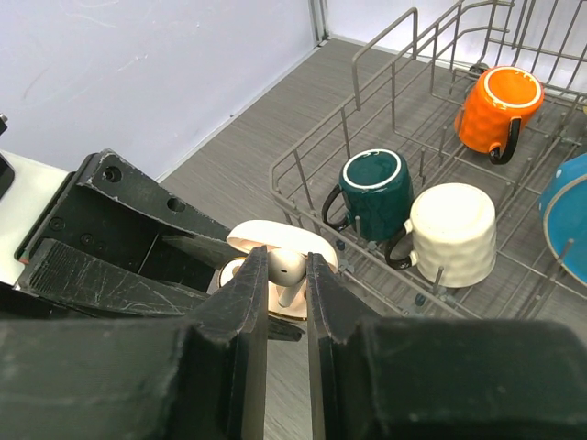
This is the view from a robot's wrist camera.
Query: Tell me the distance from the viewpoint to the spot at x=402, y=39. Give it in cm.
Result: 74.4 cm.
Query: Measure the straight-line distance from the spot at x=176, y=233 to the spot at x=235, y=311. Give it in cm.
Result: 11.2 cm.
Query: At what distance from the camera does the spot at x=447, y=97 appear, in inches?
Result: 24.9 in.
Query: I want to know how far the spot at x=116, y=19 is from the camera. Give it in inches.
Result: 21.7 in.
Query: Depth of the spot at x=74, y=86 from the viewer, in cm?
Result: 55.2 cm.
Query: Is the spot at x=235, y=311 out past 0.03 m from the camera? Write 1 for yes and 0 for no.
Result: 1
